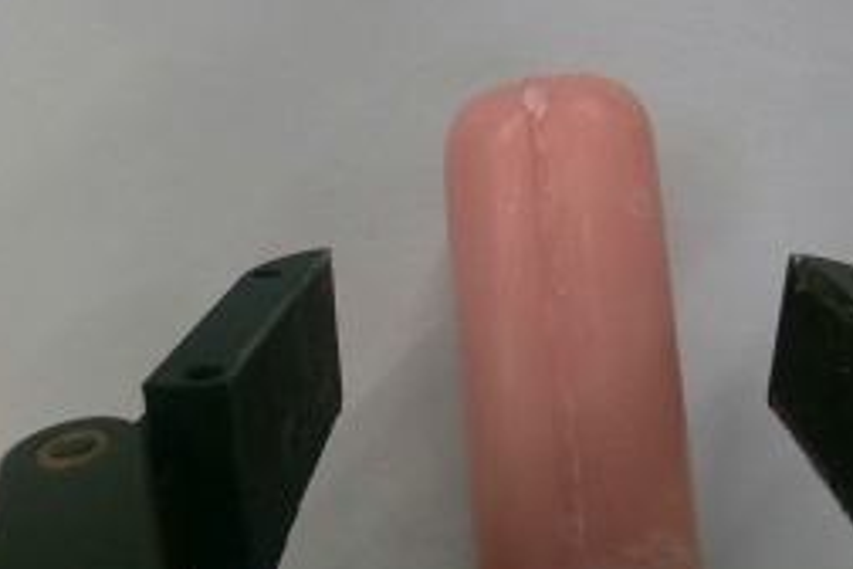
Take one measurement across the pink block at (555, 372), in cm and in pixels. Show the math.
Actual size ≈ 2.8 cm
Edge pixels: (464, 381), (677, 361)
Size in the image = sqrt((677 - 464)^2 + (381 - 361)^2) = 214 px
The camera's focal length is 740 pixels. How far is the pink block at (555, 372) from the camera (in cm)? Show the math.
Depth = focal length * actual size / size in the image = 740 * 2.8 / 214 = 9.7 cm
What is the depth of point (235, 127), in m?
0.151
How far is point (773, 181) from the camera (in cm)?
15.3
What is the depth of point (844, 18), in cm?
15.7
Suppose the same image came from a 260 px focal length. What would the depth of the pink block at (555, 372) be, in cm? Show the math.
Depth = focal length * actual size / size in the image = 260 * 2.8 / 214 = 3.4 cm
